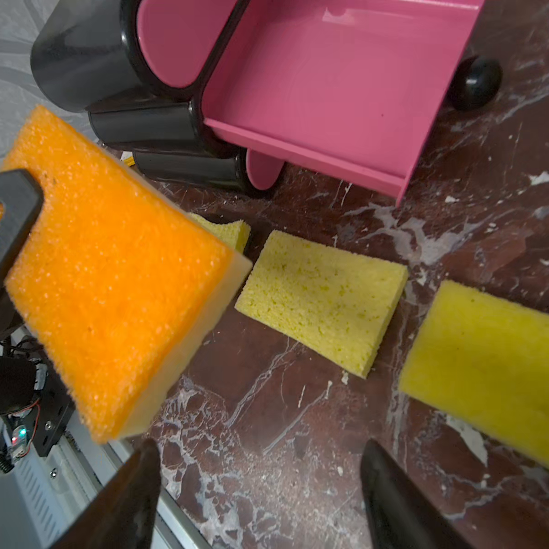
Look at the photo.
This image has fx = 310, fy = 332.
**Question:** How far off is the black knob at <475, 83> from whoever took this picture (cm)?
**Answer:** 19.5 cm.

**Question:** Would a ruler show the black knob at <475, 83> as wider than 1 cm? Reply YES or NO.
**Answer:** YES.

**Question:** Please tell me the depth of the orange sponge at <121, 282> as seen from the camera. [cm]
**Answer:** 10.3 cm.

